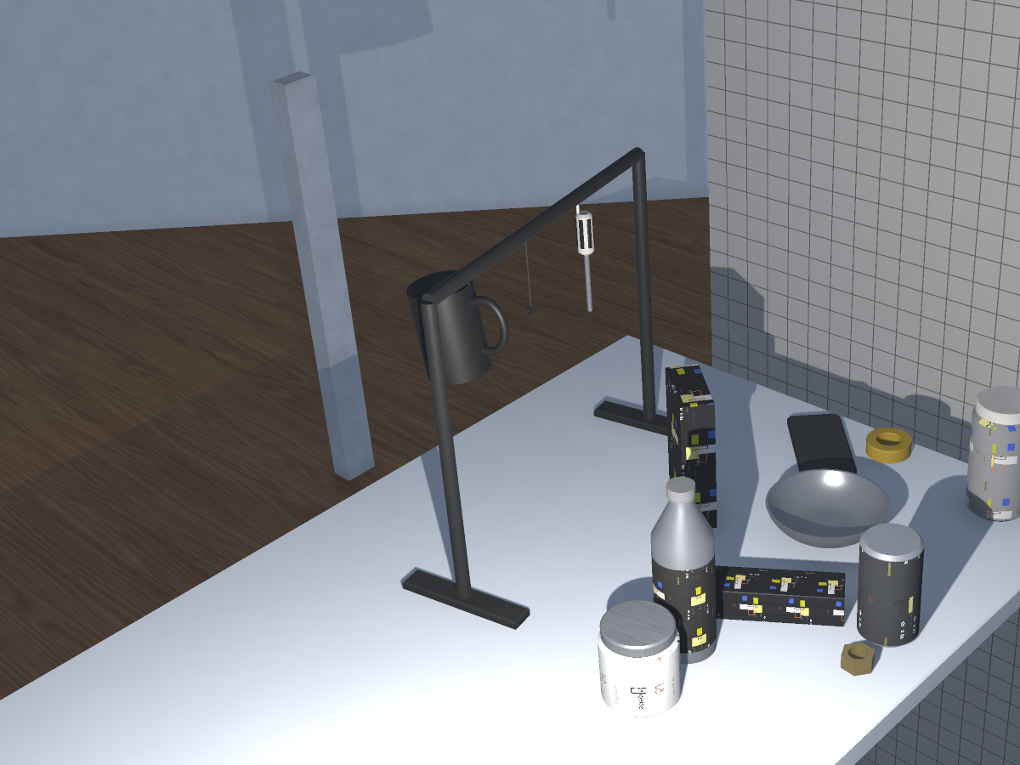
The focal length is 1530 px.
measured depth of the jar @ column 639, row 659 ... 1.54 m
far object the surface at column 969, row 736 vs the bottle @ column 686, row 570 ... the surface at column 969, row 736
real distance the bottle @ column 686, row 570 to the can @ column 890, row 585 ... 0.22 m
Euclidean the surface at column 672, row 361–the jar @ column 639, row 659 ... 0.75 m
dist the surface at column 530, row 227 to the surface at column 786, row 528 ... 0.46 m
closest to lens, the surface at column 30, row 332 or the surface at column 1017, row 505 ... the surface at column 1017, row 505
